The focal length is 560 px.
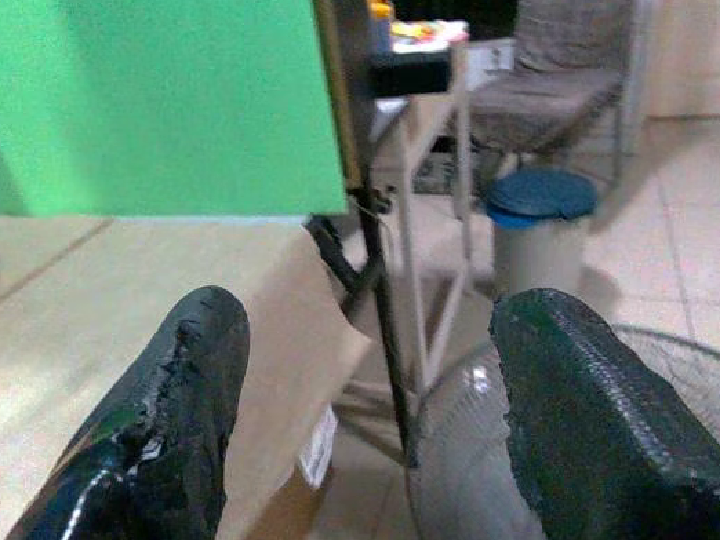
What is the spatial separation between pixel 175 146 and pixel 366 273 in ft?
1.004

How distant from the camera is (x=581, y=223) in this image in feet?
3.864

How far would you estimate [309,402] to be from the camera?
0.460 metres

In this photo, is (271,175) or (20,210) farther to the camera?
(20,210)

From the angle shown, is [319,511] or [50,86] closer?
[50,86]

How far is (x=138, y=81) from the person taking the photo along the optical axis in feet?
1.547

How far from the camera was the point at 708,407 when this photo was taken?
1.700ft

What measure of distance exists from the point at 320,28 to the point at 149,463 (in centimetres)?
40.6

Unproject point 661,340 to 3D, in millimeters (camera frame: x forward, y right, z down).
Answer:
(537, 279, 66)

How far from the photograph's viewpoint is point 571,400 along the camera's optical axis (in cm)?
7.5

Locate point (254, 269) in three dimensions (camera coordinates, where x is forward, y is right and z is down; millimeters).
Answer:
(423, -81, -1)

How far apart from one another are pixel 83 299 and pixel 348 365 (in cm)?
23.4

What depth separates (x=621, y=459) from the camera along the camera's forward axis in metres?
0.064

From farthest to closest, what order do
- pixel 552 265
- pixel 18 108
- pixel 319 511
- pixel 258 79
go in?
pixel 552 265 > pixel 319 511 > pixel 18 108 > pixel 258 79

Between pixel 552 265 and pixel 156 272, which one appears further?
pixel 552 265

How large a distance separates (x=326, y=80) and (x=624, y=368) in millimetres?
387

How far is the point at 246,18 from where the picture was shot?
41.0 cm

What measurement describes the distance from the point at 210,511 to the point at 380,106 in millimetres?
763

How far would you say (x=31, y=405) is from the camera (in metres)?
0.324

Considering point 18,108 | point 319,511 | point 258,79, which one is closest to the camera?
point 258,79

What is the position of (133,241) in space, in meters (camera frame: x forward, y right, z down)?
(0.504, -0.208, -0.026)

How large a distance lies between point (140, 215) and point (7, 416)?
276 millimetres

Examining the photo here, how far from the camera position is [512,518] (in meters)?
0.615
